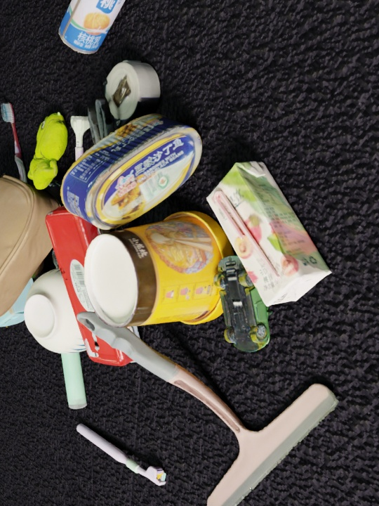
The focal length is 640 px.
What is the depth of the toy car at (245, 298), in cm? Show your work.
Edges: (235, 255), (251, 352)
Physical size ≈ 9.2 cm
Size in the image = √((251 − 235)² + (352 − 255)²) = 98 px
Distance from the camera = focal length × physical size ÷ size in the image = 640 × 9.2 ÷ 98 = 60.1 cm
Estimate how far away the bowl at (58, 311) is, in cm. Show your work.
Edges: (44, 273), (72, 352)
Physical size ≈ 11.1 cm
Size in the image = √((72 − 44)² + (352 − 273)²) = 84 px
Distance from the camera = focal length × physical size ÷ size in the image = 640 × 11.1 ÷ 84 = 84.6 cm
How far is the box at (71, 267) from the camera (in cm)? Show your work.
Edges: (64, 208), (104, 365)
Physical size ≈ 19.3 cm
Size in the image = √((104 − 64)² + (365 − 208)²) = 162 px
Distance from the camera = focal length × physical size ÷ size in the image = 640 × 19.3 ÷ 162 = 76.2 cm
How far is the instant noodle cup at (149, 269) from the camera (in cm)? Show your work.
Edges: (86, 254), (233, 254)
Physical size ≈ 14.9 cm
Size in the image = 233 − 86 = 147 px
Distance from the camera = focal length × physical size ÷ size in the image = 640 × 14.9 ÷ 147 = 64.9 cm
